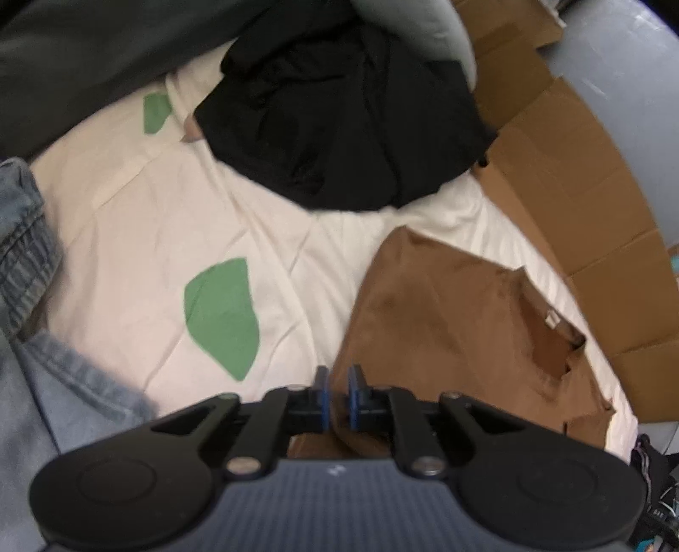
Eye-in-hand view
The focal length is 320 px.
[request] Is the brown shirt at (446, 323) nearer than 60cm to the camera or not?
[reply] Yes
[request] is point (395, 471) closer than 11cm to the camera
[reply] Yes
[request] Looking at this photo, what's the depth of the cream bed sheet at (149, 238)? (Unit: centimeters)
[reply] Somewhere near 19cm.
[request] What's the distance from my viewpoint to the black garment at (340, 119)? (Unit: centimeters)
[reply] Depth: 23cm.
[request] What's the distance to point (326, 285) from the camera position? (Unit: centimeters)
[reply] I'd estimate 23cm.
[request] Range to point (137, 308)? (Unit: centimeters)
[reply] Somewhere near 17cm.
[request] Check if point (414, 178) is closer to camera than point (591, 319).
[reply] Yes
